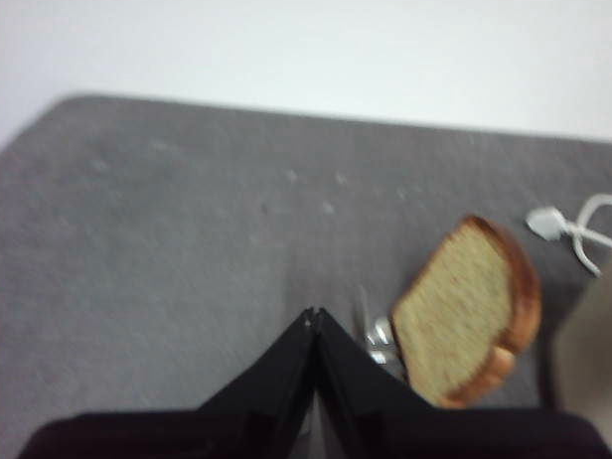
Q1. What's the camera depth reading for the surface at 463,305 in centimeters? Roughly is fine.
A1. 30 cm.

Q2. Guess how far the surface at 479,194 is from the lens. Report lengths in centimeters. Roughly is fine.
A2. 59 cm.

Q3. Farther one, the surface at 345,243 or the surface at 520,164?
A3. The surface at 520,164.

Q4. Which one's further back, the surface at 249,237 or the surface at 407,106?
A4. The surface at 407,106.

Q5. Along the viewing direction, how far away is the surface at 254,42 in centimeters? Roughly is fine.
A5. 68 cm.

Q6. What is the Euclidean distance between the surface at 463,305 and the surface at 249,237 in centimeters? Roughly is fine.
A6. 25 cm.

